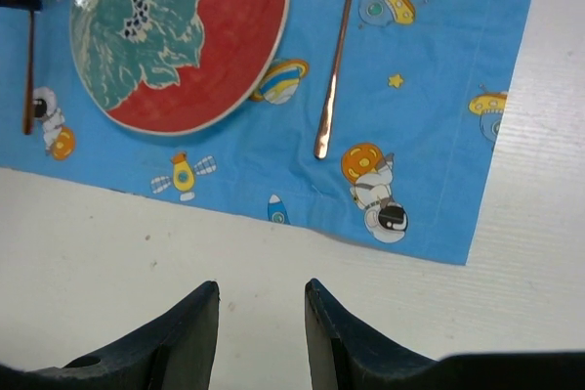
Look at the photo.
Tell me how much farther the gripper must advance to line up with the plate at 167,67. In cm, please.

26.6

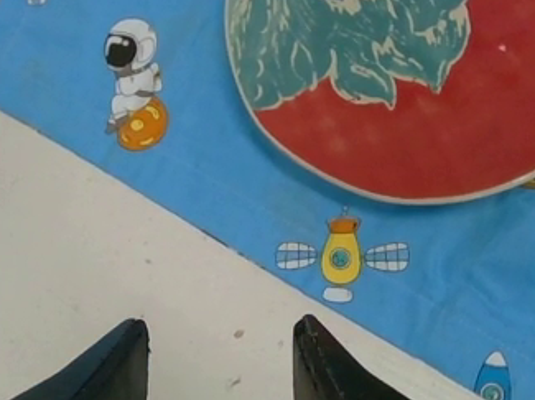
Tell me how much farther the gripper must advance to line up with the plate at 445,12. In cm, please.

22.6

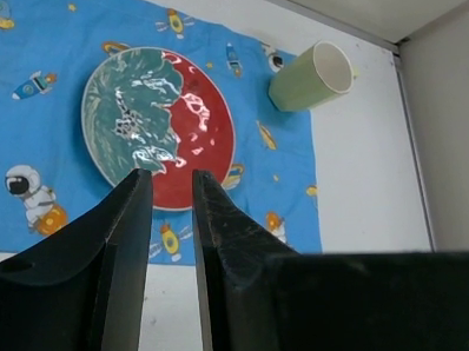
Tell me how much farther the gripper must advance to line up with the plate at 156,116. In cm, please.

30.4

